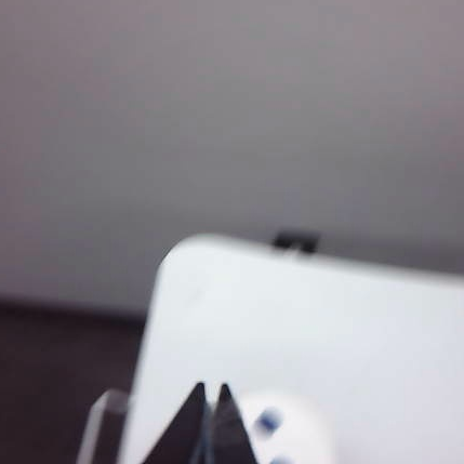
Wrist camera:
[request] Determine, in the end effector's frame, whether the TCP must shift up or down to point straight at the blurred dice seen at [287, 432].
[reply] Down.
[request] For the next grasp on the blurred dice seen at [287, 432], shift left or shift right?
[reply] Right.
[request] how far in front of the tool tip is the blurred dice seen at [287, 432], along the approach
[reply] 160 mm.
